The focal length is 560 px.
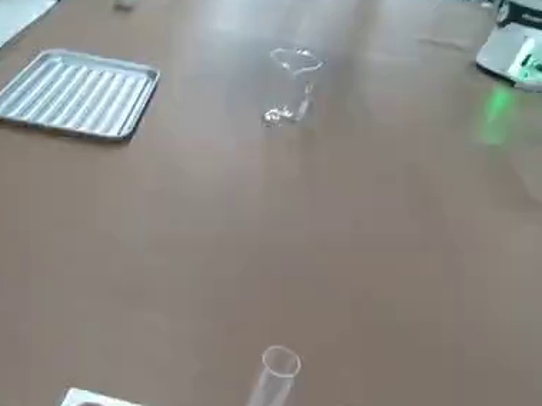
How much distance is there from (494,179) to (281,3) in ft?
2.711

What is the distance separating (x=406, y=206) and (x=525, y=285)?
0.171 meters

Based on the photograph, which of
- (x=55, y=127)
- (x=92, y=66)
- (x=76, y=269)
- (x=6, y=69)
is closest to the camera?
(x=76, y=269)

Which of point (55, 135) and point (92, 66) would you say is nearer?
point (55, 135)

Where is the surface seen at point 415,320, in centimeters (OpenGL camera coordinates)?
(14.4, -12.0, -56.9)

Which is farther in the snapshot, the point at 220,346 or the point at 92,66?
the point at 92,66

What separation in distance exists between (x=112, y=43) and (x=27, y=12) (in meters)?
0.226

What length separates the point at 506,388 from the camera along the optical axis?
1.706 ft

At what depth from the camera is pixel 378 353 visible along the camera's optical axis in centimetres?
52.0

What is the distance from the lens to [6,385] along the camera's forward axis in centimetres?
40.4

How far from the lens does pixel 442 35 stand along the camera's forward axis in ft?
4.927

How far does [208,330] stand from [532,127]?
832mm

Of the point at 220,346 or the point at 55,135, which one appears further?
the point at 55,135

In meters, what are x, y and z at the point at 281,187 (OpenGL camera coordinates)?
(0.011, 0.018, -0.727)

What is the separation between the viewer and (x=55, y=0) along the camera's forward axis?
118.4cm

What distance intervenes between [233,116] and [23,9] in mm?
567

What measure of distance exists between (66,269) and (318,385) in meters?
0.261

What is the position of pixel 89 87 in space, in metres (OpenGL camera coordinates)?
(-0.281, 0.177, -0.844)

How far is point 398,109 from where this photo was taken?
1027mm

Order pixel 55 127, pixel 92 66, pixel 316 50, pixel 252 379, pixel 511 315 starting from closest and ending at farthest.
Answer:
pixel 252 379 → pixel 511 315 → pixel 55 127 → pixel 92 66 → pixel 316 50

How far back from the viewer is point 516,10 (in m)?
1.255

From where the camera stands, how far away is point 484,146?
0.963 m

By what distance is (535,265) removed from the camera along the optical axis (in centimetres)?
70.0
